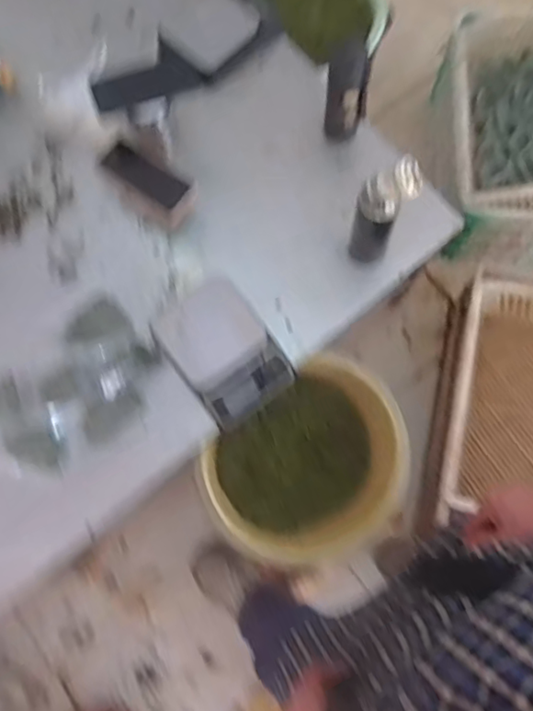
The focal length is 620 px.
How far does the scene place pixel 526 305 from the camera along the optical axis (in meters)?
1.311

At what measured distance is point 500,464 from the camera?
129.7 centimetres

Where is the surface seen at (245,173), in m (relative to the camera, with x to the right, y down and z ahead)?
(-0.037, -0.332, 1.107)

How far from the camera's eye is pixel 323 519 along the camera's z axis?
48.69 inches

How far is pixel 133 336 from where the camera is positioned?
3.506 feet

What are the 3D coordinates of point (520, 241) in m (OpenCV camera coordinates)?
(0.624, -0.279, 1.457)

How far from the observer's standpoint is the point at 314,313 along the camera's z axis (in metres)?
1.077

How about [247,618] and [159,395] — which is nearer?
[159,395]

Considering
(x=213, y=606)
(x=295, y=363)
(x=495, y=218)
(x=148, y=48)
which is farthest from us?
(x=213, y=606)

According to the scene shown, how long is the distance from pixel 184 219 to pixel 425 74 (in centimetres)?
127.6

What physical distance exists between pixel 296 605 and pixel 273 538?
5.09 inches

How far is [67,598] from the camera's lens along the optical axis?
142.1 centimetres

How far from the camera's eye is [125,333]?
1.067 metres

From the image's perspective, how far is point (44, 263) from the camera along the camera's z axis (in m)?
1.111

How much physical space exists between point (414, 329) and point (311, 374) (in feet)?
1.485

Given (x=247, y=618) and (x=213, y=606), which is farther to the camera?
(x=213, y=606)

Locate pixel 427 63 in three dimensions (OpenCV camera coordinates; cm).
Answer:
(53.0, -96.2, 193.7)

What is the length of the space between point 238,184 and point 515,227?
68.5 cm

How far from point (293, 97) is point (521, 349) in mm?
737

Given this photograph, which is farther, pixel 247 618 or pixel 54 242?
pixel 247 618

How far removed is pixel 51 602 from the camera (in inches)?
57.57

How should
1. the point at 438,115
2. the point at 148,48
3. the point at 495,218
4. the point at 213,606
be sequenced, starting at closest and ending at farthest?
the point at 148,48 → the point at 495,218 → the point at 213,606 → the point at 438,115

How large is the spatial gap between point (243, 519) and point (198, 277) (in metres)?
0.450
